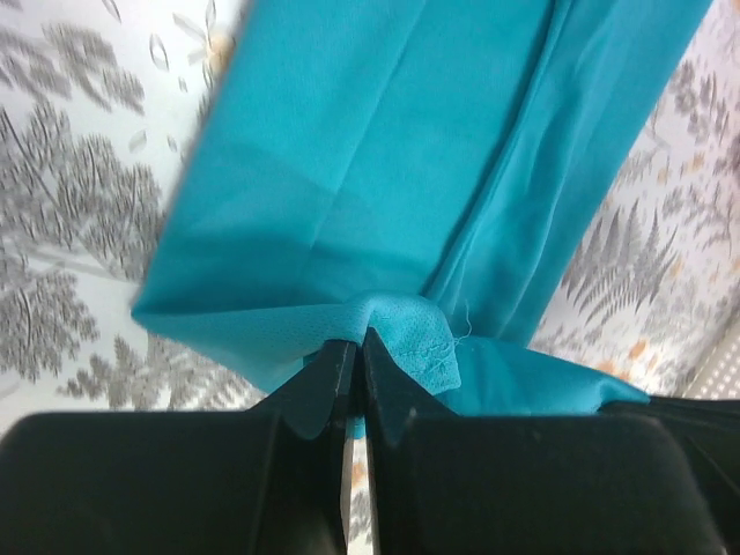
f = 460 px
Q: how much behind the surface at <155, 459> is the surface at <132, 376>
1: 0.168 m
2: 0.095 m
A: 1
Q: Work out how far the surface at <642, 219> is from the camera's viewpoint.
1: 0.215 m
2: 0.526 m
3: 0.336 m
4: 0.822 m
A: 3
Q: Could you estimate how far the surface at <64, 365> is from the camera?
1: 0.337 m
2: 0.184 m
A: 2
